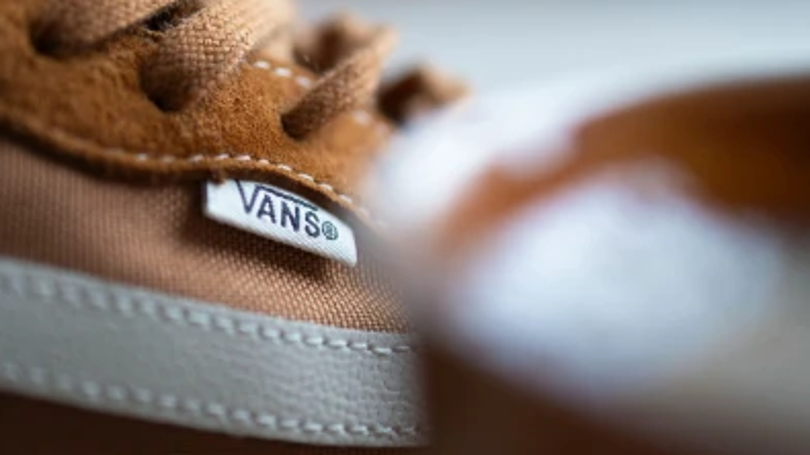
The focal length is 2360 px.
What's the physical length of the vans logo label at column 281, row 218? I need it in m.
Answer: 0.024 m
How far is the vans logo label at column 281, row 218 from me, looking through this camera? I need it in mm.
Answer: 359 mm
